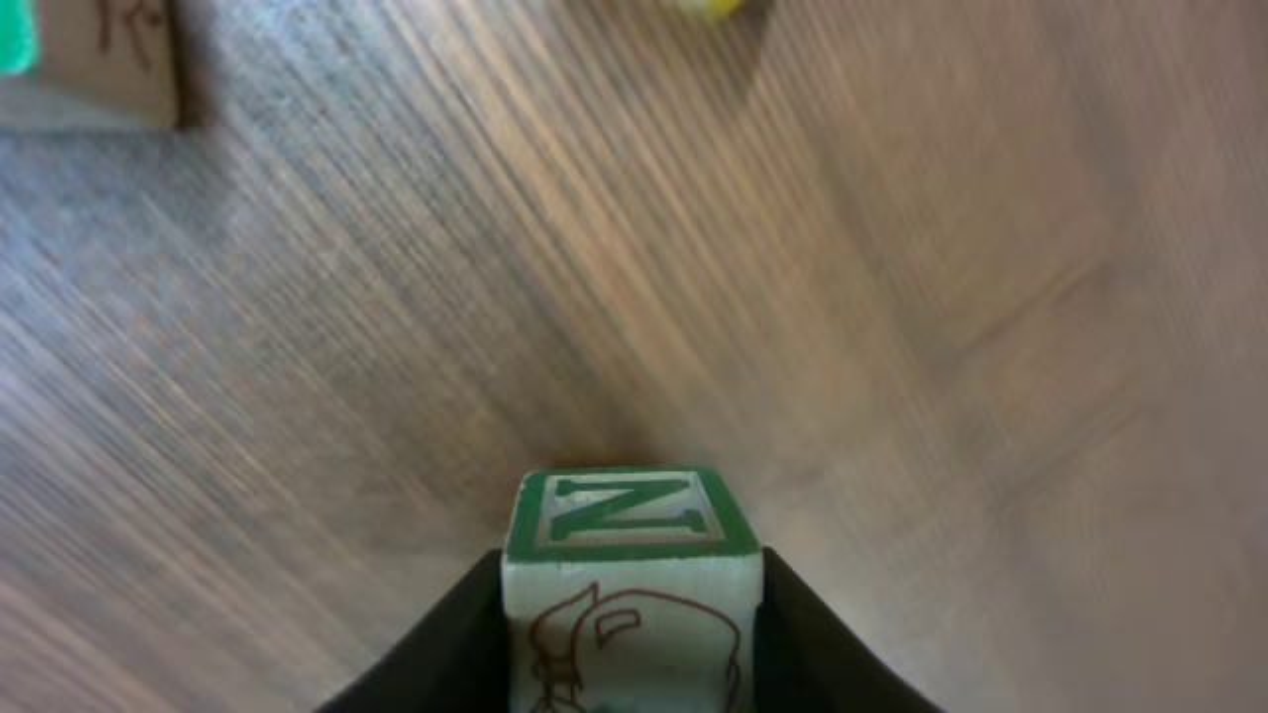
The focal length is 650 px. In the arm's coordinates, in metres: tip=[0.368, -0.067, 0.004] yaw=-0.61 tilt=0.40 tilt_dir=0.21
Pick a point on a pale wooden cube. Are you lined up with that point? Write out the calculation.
Pale wooden cube: pixel (631, 561)
Where the gripper would land: (628, 585)
Offset right in the picture ~ -0.004 m
Offset up in the picture ~ 0.013 m
Picture right, in the arm's axes = (cos(yaw), sin(yaw)) = (cos(-0.61), sin(-0.61)) = (0.820, -0.573)
Picture up, in the arm's axes = (-sin(yaw), cos(yaw)) = (0.573, 0.820)
Move = offset right * picture right + offset up * picture up = -0.004 * (0.820, -0.573) + 0.013 * (0.573, 0.820) = (0.004, 0.013) m
Goal = tip + move = (0.368, -0.067) + (0.004, 0.013) = (0.372, -0.054) m
Length of the move = sqrt(0.004**2 + 0.013**2) = 0.014 m
Lined up (within 0.02 m)? 0.014 < 0.02, so yes
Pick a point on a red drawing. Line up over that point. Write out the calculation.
Red drawing: pixel (557, 672)
Where the gripper would land: (628, 585)
Offset right in the picture ~ -0.012 m
Offset up in the picture ~ -0.001 m
Picture right, in the arm's axes = (cos(yaw), sin(yaw)) = (cos(-0.61), sin(-0.61)) = (0.820, -0.573)
Picture up, in the arm's axes = (-sin(yaw), cos(yaw)) = (0.573, 0.820)
Move = offset right * picture right + offset up * picture up = -0.012 * (0.820, -0.573) + (-0.001) * (0.573, 0.820) = (-0.010, 0.006) m
Goal = tip + move = (0.368, -0.067) + (-0.010, 0.006) = (0.358, -0.061) m
Length of the move = sqrt((-0.010)**2 + 0.006**2) = 0.012 m
Already lined up (within 0.02 m)? 0.012 < 0.02, so yes
